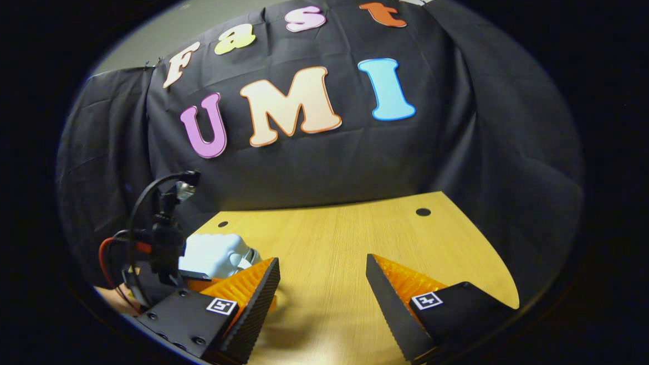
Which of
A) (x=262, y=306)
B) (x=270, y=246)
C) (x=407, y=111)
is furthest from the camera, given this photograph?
(x=407, y=111)

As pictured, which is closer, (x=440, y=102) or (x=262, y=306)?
(x=262, y=306)

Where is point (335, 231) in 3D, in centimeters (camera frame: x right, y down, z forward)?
(3.8, 18.6, 57.7)

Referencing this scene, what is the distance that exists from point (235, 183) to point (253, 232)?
0.893ft

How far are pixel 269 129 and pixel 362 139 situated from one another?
14.31 inches

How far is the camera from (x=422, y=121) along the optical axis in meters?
0.602

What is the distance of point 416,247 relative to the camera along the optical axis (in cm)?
42.2

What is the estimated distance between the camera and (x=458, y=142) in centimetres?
64.4

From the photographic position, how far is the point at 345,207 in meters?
0.722

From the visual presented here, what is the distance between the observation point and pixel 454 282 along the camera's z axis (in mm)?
264

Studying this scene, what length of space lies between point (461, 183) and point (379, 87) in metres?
0.650

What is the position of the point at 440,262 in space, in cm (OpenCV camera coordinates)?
(29.9, 23.3, 34.0)

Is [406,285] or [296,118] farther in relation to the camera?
[296,118]

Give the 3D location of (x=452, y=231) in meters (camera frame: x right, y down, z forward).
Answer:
(0.408, 0.174, 0.437)

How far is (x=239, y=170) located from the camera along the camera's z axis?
2.313 ft

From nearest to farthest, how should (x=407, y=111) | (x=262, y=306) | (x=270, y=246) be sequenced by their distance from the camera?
1. (x=262, y=306)
2. (x=270, y=246)
3. (x=407, y=111)

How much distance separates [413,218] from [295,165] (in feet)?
1.644

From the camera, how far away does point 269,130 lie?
2.124 ft

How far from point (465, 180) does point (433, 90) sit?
517 mm

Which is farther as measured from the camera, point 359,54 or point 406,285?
point 359,54

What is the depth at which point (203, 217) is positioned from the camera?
80.6 centimetres

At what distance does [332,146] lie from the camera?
2.161 feet

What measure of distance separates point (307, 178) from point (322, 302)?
518 millimetres
